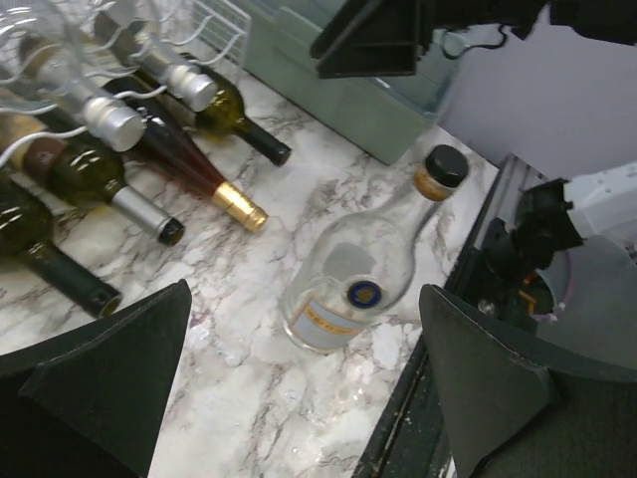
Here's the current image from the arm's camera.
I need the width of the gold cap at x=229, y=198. Looks like 1.1 in.
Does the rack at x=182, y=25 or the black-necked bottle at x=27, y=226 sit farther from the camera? That would be the rack.
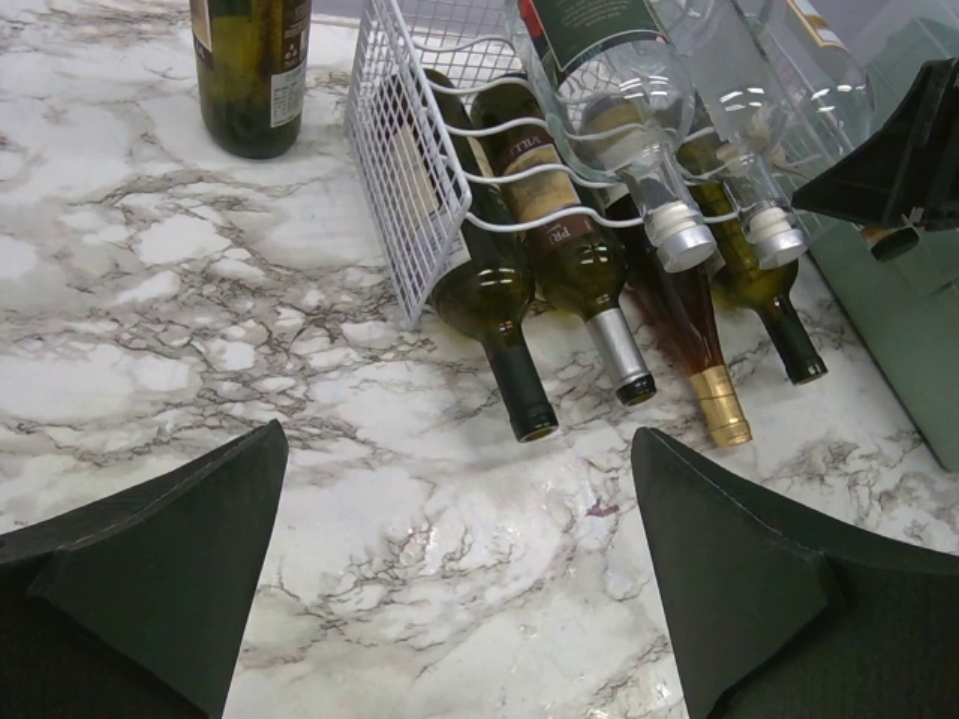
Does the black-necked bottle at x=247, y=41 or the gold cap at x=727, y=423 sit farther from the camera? That would be the gold cap.
